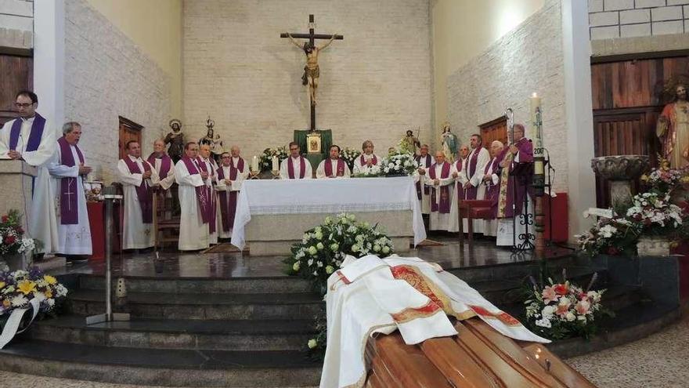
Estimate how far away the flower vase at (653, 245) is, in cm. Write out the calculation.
Opposite edges: (636, 246), (670, 246)
True span ≈ 35.7 cm
Apparent span = 670 − 636 = 34 px
Focal length ≈ 490 px
Depth = focal length × true span ÷ apparent span = 490 × 35.7 ÷ 34 = 514.5 cm
